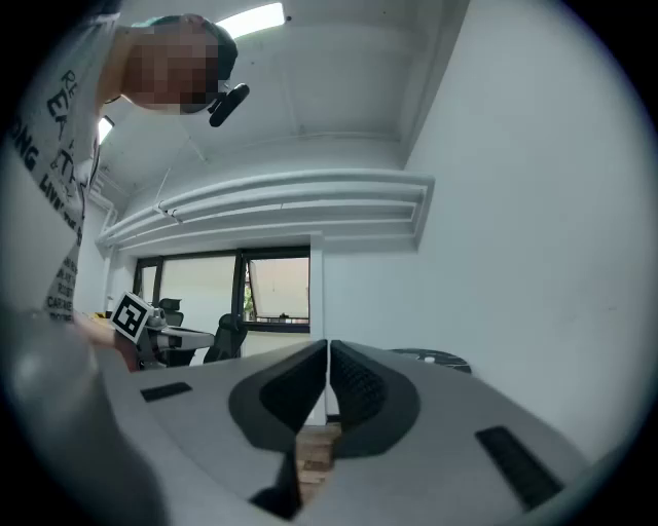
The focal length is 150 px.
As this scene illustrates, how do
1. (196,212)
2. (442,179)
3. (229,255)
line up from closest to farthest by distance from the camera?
(442,179) → (196,212) → (229,255)

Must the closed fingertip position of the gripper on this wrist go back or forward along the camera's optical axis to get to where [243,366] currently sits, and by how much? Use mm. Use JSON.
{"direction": "back", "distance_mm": 44}

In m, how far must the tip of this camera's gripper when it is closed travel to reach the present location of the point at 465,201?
1.119

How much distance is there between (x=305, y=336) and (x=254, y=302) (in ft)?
2.514

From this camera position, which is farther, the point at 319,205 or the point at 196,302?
the point at 196,302

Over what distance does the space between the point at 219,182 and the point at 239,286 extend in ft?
4.476

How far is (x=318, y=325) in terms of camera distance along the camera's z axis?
123.5 cm

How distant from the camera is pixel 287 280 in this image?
1.700 meters

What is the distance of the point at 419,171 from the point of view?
1.175 m

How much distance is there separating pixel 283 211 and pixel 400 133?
1823mm

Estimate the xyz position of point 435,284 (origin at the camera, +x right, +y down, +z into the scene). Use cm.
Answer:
(86.1, 16.7, 112.5)

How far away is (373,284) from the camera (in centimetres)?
133.9

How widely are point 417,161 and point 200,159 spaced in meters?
2.888

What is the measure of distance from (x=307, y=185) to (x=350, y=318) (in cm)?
117.4

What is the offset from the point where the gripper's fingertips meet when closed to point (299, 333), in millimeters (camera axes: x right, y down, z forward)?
(-315, 672, 1406)

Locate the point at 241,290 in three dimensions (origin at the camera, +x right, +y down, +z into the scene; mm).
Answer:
(-1015, 300, 1596)

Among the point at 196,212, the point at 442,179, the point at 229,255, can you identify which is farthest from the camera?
the point at 229,255

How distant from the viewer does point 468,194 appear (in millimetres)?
690

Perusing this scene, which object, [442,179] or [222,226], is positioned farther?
[222,226]

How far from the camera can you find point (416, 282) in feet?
4.342

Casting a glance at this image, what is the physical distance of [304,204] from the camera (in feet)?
4.466

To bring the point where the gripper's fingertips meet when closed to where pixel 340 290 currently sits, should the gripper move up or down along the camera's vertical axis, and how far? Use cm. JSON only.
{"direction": "down", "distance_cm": 17.9}

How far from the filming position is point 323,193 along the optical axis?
117.3 centimetres

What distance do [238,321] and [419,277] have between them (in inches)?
70.77

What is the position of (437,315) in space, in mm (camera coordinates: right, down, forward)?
(870, 425, 1079)

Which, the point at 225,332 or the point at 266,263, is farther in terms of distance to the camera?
the point at 266,263

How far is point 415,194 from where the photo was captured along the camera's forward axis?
45.84 inches
